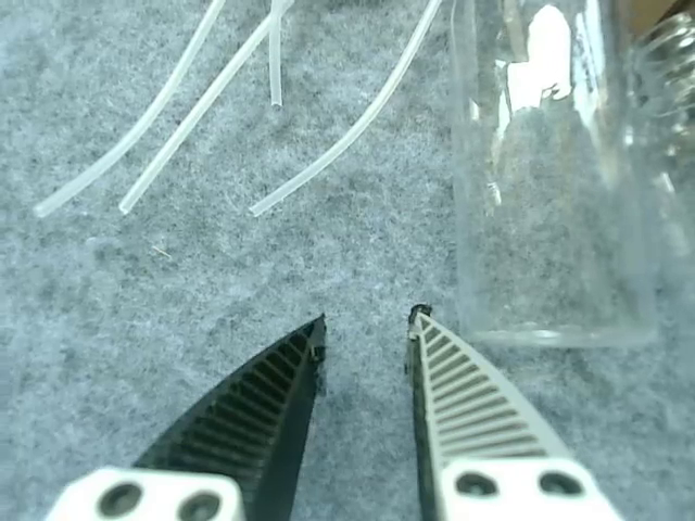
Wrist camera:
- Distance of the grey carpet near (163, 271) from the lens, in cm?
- Roughly 14.1 centimeters.
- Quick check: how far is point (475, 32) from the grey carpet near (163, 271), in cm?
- It's about 11.3 centimeters.
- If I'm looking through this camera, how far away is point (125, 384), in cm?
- 13.8 centimeters.
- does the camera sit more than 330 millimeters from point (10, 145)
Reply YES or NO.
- NO
